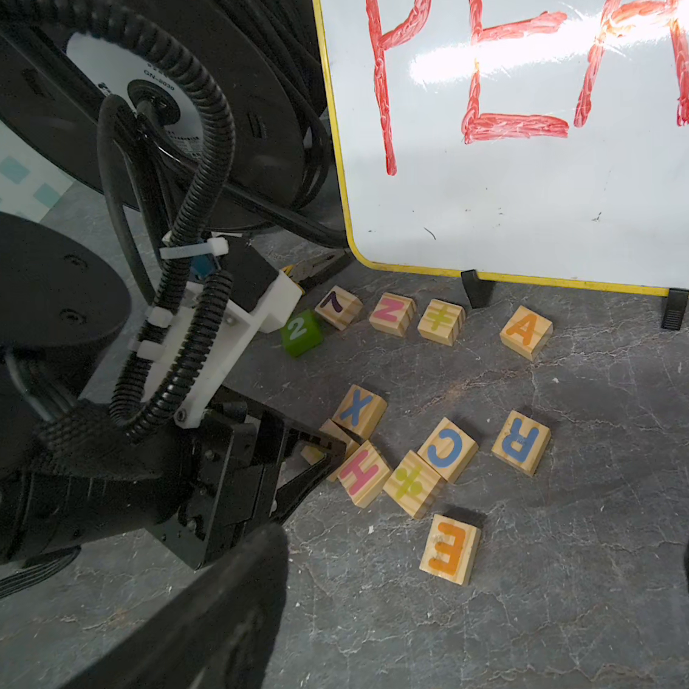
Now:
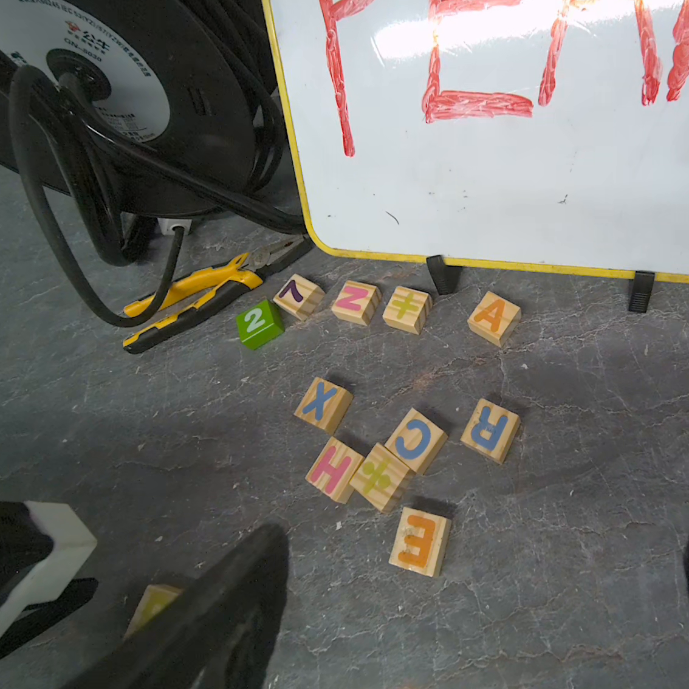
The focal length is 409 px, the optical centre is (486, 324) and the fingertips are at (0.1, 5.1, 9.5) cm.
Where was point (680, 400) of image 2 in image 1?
out of view
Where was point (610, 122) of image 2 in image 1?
[645, 142]
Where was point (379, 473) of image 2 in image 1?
[411, 480]
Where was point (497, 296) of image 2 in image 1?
[530, 310]
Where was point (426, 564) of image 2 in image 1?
[455, 572]
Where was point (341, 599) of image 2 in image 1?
[371, 603]
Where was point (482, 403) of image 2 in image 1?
[513, 415]
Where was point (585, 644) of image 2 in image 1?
[615, 664]
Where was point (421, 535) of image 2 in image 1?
[451, 543]
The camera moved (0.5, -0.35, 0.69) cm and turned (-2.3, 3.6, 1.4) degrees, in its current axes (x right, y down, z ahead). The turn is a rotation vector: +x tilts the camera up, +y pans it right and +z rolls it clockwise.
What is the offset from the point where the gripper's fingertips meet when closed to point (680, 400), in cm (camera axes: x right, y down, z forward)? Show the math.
In image 1: out of view, so can't triangulate
Estimated depth ≈ 27.2 cm
Right of the camera ≈ 12.9 cm
Down from the camera ≈ 4.8 cm
From the fingertips = (right, down, depth) − fingertips = (12.9, 4.8, 27.2) − (0.1, 5.1, 9.5) = (12.8, -0.3, 17.7) cm
Between the fingers? no
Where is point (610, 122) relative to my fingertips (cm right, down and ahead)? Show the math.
In image 1: (645, 142)
Lens distortion: small
Corrected for the turn = (645, 142) rotated by (2.3, -3.6, -1.4) degrees = (614, 123)
Parallax in x = 614 − 610 = 4 px, too small to triangulate
Estimated depth ≈ 26.8 cm
Right of the camera ≈ 8.2 cm
Down from the camera ≈ -12.3 cm
From the fingertips = (right, down, depth) − fingertips = (8.2, -12.3, 26.8) − (0.1, 5.1, 9.5) = (8.1, -17.4, 17.3) cm
Between the fingers? no
